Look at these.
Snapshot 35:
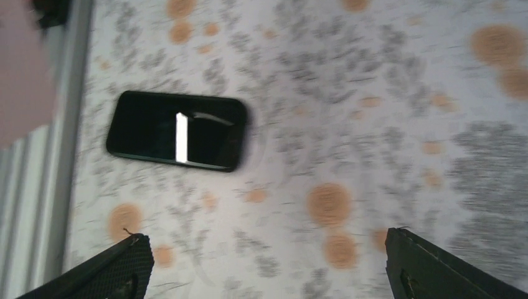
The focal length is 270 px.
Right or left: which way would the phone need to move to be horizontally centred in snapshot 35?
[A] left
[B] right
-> [B] right
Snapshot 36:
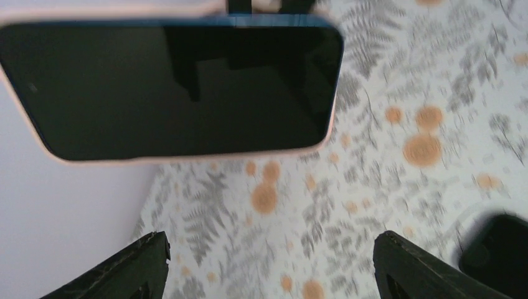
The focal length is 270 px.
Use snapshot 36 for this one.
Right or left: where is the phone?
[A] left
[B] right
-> [A] left
